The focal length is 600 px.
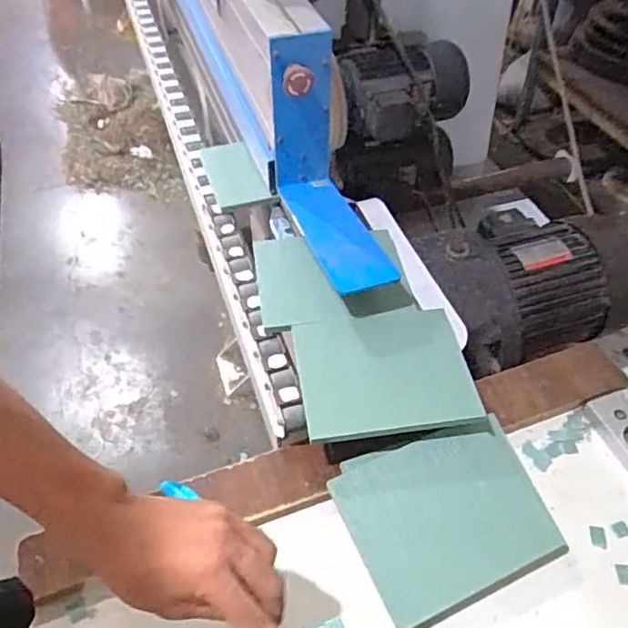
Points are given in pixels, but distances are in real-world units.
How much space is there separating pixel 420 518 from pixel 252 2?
2.173ft

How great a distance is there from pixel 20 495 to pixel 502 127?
264.8 centimetres

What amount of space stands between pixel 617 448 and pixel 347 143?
0.60 meters

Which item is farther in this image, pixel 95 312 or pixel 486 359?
pixel 95 312

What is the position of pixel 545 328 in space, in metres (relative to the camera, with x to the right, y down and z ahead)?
(0.351, 0.021, 0.902)

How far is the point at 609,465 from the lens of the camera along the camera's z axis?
661mm

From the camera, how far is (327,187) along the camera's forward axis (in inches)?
33.78

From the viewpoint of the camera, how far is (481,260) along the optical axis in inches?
33.27

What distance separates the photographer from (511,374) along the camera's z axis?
0.74 m

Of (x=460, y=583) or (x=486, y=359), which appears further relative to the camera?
(x=486, y=359)

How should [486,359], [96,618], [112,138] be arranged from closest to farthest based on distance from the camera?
1. [96,618]
2. [486,359]
3. [112,138]

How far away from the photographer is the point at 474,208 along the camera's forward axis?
133.8 cm

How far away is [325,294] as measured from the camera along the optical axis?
75.1cm

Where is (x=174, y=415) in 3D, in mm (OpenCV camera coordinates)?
(-394, 286, 1678)

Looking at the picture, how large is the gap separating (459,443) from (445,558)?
0.12 meters

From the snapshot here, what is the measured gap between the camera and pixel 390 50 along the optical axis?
924mm

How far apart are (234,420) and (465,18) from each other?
3.681 ft

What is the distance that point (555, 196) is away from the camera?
4.516 ft

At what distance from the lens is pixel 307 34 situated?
71.4cm

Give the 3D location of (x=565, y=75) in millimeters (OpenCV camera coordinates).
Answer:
(967, -914, 2287)

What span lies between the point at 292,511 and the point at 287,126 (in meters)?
0.49

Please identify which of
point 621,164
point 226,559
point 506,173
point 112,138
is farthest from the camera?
point 112,138
